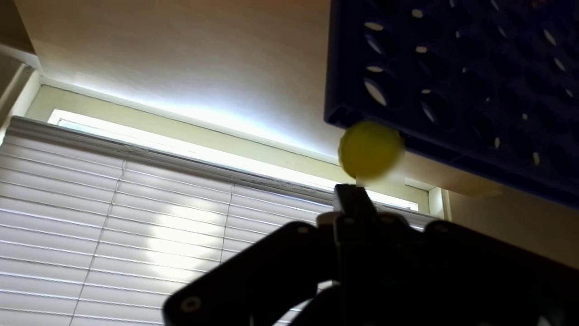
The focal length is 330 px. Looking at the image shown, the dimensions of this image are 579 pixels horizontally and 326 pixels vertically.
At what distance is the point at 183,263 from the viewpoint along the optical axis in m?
0.548

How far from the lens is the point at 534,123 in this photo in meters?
0.214

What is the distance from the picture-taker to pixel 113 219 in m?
0.532

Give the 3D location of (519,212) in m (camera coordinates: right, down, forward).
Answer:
(0.522, 0.108, 0.762)

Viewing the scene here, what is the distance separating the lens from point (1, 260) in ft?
1.503

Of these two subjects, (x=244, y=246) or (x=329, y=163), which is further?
(x=329, y=163)

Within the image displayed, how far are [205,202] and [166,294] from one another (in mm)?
163

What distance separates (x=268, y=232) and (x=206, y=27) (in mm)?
370

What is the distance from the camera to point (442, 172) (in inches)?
28.13

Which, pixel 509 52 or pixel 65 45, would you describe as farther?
pixel 65 45

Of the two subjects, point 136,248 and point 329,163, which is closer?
point 136,248

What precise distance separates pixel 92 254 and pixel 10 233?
0.362 feet

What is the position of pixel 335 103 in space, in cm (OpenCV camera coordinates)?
(2.0, -2.7, 14.7)

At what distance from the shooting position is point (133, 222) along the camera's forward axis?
0.542 meters

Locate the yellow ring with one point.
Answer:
(371,151)

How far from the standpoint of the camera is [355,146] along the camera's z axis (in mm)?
155

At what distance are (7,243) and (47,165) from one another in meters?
0.125

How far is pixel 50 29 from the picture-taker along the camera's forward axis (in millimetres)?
444
